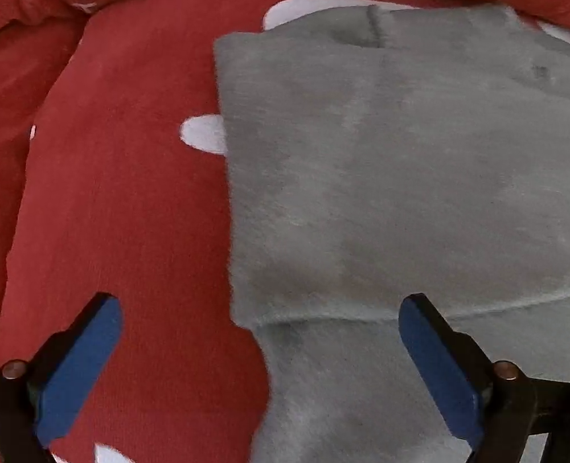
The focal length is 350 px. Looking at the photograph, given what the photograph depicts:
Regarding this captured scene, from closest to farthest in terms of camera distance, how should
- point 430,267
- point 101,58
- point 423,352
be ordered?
1. point 423,352
2. point 430,267
3. point 101,58

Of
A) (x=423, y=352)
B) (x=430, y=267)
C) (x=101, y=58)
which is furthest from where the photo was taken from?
(x=101, y=58)

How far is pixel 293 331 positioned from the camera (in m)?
0.142

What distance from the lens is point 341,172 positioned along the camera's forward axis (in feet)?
0.510

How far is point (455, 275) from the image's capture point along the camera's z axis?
5.69 inches

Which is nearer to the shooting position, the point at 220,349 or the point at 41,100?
the point at 220,349

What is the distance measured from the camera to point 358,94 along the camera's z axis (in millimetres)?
164

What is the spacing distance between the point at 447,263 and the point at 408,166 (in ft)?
0.159

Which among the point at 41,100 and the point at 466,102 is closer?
the point at 466,102

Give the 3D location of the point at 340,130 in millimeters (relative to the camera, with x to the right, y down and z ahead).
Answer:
(27, -47, 160)

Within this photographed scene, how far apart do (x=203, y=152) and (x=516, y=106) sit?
18.3cm

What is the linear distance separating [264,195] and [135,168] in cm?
8.2

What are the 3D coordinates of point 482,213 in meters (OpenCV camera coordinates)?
(0.094, -0.006, 0.149)

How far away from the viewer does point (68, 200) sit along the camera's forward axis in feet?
0.612

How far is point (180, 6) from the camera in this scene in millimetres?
203

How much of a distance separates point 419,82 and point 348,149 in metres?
0.060

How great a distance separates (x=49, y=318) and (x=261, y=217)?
0.475 feet

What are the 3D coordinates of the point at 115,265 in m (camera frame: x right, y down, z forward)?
(-0.090, 0.020, 0.173)

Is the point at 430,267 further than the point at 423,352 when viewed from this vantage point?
Yes

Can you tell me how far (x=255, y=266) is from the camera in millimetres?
147

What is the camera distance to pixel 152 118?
0.616ft

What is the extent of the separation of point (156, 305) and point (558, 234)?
8.42 inches

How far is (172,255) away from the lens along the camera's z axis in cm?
17.1
